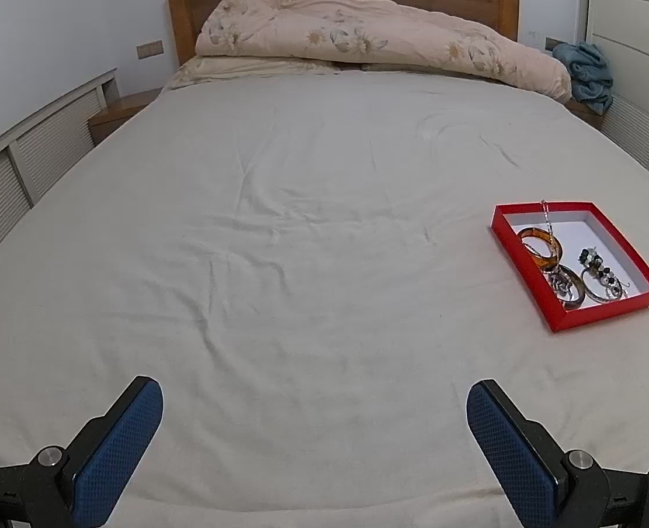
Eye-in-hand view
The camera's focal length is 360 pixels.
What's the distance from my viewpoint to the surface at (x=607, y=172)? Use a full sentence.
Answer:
The range from the camera to the surface at (x=607, y=172) is 0.677 meters.
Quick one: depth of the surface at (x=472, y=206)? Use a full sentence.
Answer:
In this image, the depth of the surface at (x=472, y=206) is roughly 0.546 meters.
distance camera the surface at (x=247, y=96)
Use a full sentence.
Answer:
The picture puts the surface at (x=247, y=96) at a depth of 1.107 meters.
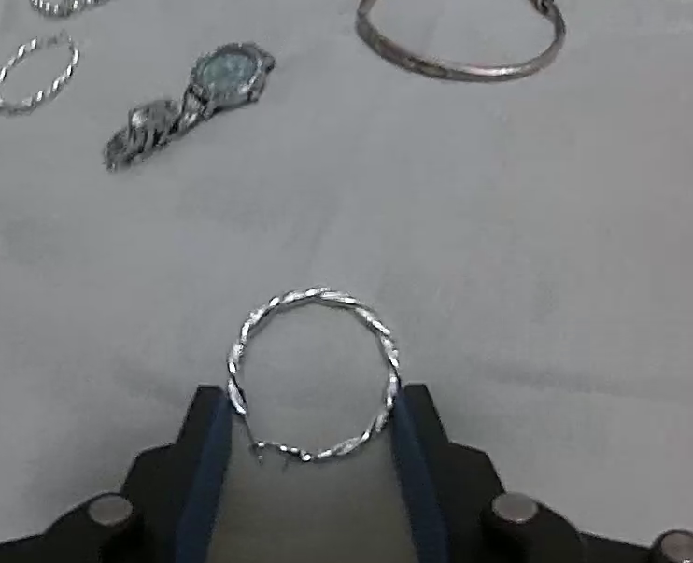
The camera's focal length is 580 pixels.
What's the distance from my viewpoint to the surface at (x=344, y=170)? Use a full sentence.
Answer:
The range from the camera to the surface at (x=344, y=170) is 0.148 meters.
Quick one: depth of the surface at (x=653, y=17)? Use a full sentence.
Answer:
In this image, the depth of the surface at (x=653, y=17) is roughly 0.169 meters.
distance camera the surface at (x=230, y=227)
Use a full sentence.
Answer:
The picture puts the surface at (x=230, y=227) at a depth of 0.143 meters.
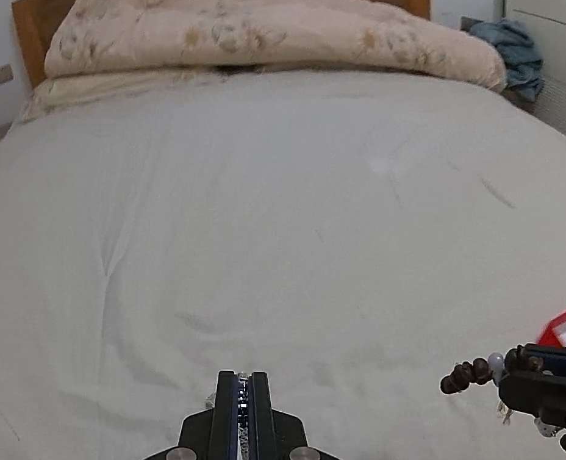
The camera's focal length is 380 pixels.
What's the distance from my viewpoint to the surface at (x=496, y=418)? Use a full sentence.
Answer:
The range from the camera to the surface at (x=496, y=418) is 0.236 meters.
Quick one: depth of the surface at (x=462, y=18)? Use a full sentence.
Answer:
In this image, the depth of the surface at (x=462, y=18) is roughly 1.589 meters.
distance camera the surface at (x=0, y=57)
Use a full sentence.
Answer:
The picture puts the surface at (x=0, y=57) at a depth of 1.263 meters.
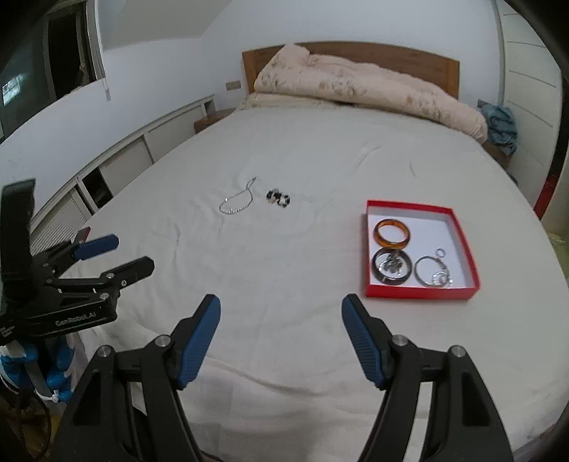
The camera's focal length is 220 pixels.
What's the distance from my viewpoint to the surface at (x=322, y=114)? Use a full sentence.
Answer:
The range from the camera to the surface at (x=322, y=114) is 1.090 meters.
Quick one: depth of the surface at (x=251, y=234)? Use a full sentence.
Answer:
In this image, the depth of the surface at (x=251, y=234) is roughly 0.445 meters.
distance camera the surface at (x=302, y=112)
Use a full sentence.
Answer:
The picture puts the surface at (x=302, y=112) at a depth of 1.155 meters.
